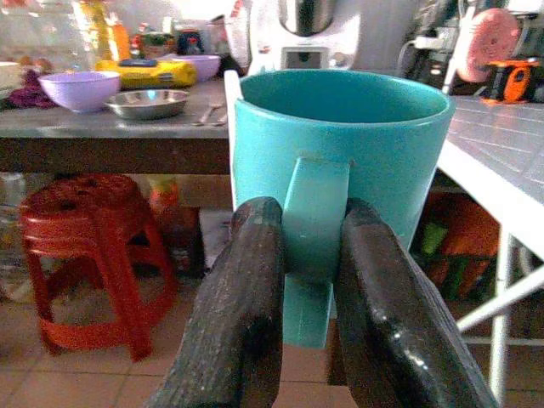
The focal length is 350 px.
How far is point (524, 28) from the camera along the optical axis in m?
0.800

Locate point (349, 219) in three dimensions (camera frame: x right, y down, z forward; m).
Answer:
(0.019, 0.005, 0.082)

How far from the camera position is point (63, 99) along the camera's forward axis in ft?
2.142

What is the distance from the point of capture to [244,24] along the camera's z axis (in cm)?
106.3

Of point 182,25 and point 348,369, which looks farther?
point 182,25

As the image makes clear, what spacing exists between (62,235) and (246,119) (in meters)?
0.905

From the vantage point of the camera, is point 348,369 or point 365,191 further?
point 365,191

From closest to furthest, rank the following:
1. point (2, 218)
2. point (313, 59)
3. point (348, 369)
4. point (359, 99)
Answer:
1. point (348, 369)
2. point (359, 99)
3. point (313, 59)
4. point (2, 218)

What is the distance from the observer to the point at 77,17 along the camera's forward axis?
1.059m

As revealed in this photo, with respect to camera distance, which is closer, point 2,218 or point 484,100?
point 484,100

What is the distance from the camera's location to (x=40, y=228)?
85.0 centimetres

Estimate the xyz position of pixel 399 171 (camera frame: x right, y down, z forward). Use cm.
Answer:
(4.1, -0.8, 10.7)

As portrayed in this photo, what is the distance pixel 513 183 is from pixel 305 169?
14.62 inches

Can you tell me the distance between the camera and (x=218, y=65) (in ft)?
3.359

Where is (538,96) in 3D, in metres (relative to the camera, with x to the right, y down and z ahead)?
(0.580, -0.219, 0.738)

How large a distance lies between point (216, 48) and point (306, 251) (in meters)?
1.162

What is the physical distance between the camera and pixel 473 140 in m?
0.508

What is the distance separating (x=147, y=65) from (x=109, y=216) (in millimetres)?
399

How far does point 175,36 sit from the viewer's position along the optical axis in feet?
3.568

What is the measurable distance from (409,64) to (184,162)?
814 millimetres

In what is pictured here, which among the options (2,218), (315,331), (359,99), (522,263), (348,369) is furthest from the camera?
(2,218)

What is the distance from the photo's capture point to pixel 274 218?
0.273ft

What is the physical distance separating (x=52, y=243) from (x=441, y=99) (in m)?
0.957
